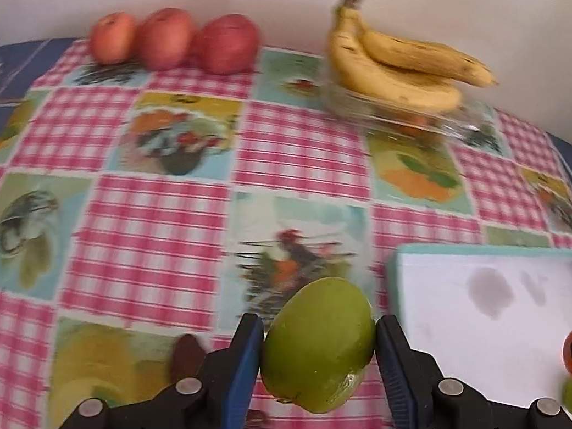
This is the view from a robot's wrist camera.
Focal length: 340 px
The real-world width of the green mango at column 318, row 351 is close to 3.5 cm.
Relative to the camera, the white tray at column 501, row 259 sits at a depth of 29.7 cm.
